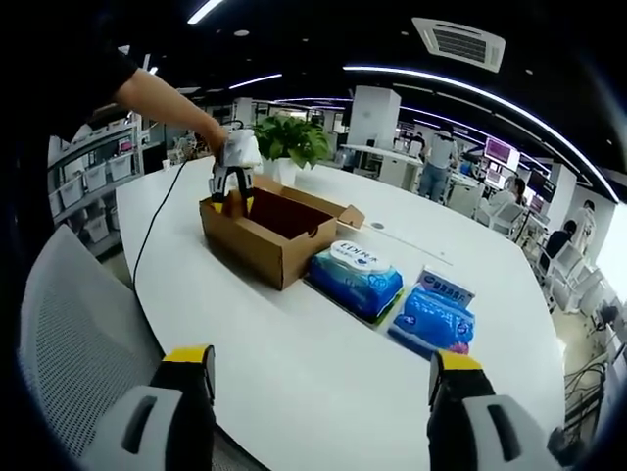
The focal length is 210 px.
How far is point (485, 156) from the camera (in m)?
2.212
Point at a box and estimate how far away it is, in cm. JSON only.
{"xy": [290, 225], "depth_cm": 47.7}
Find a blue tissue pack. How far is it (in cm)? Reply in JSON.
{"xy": [349, 274], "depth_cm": 31.8}
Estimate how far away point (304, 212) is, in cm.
44.4
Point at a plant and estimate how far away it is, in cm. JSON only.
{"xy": [292, 137], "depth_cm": 67.9}
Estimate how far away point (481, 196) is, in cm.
227.7
